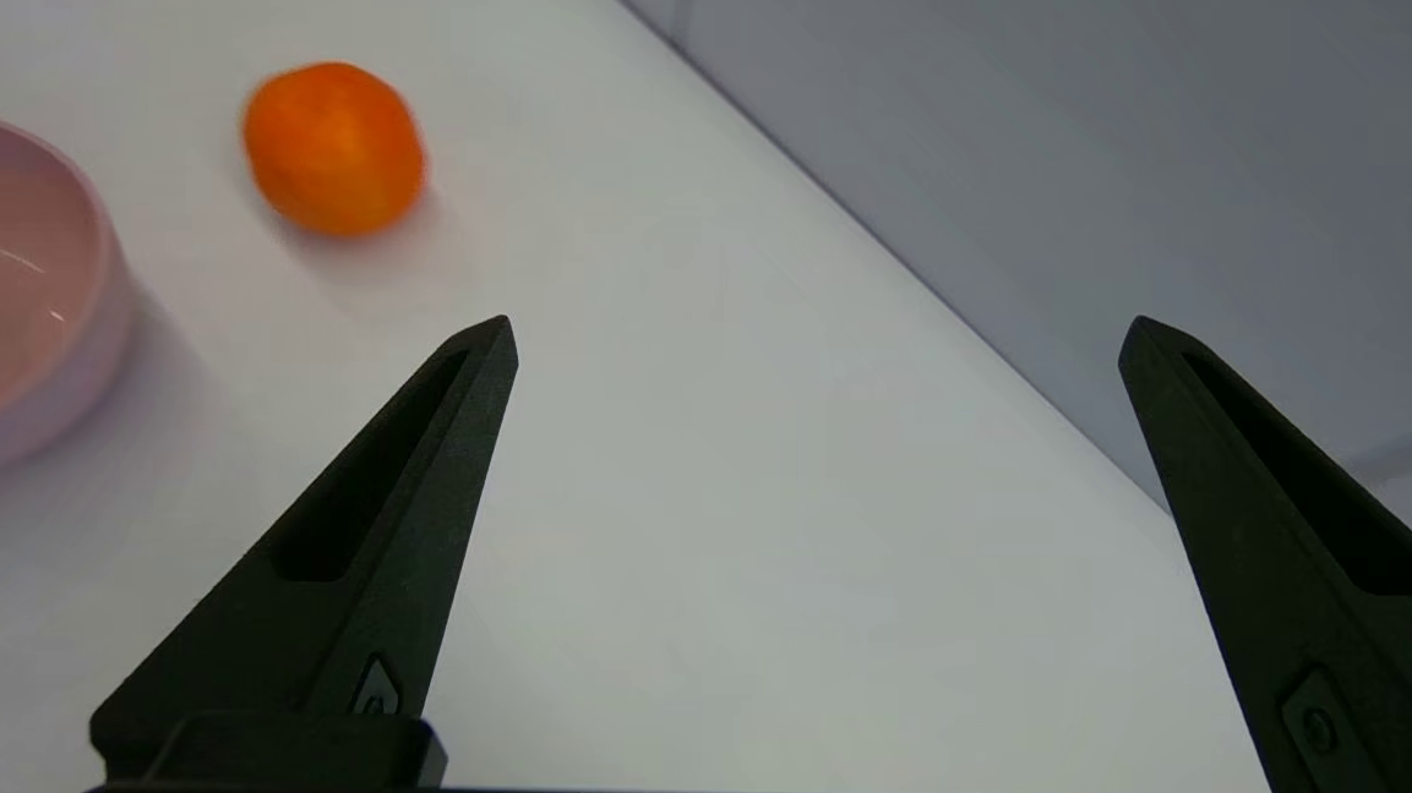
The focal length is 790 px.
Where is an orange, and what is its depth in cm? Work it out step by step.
Position in the image: (336, 147)
Edge pixels: (303, 66), (364, 237)
Size in the image = √((364 - 303)² + (237 - 66)²) = 182 px
True size ≈ 7.8 cm
Depth = focal length · true size / size in the image = 790 · 7.8 / 182 = 33.9 cm
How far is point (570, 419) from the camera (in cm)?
37.8
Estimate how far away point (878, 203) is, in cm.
44.6
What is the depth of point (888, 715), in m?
0.341
